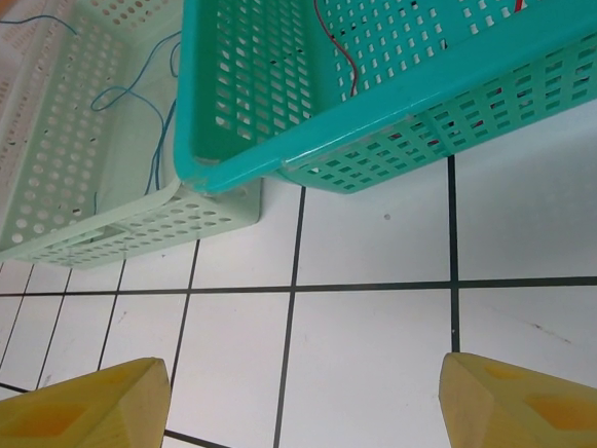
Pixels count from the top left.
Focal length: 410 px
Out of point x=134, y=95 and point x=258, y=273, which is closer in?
point x=258, y=273
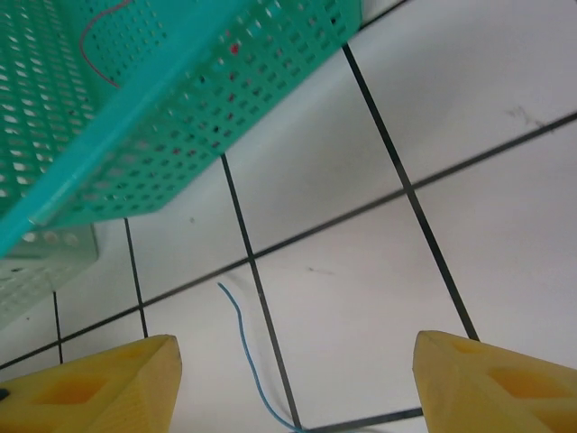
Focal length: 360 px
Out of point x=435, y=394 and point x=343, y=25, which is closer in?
point x=435, y=394
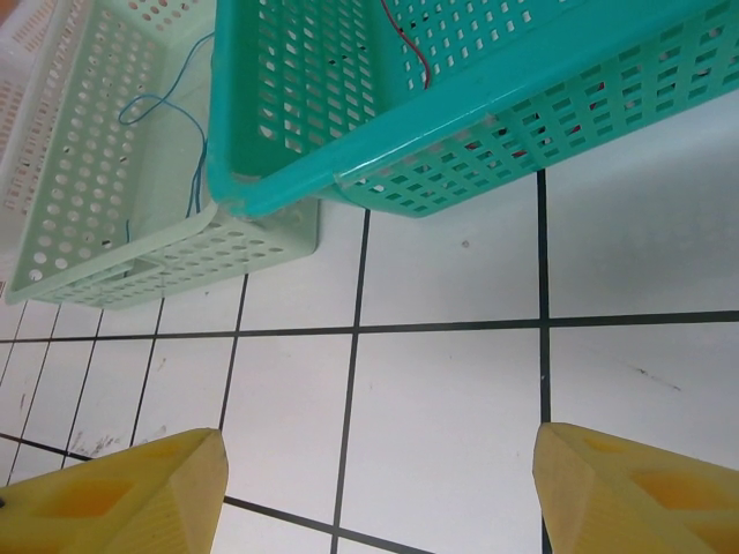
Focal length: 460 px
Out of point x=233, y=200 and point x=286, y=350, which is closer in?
point x=233, y=200
